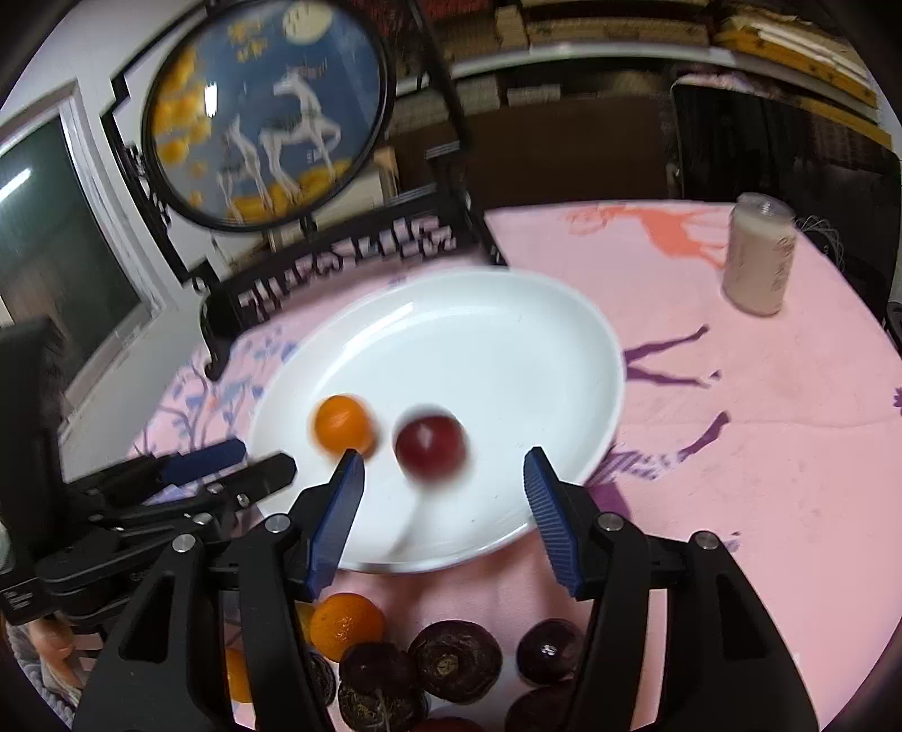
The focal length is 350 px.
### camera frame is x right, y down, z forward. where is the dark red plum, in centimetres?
(-0.8, 3.7, 17.3)

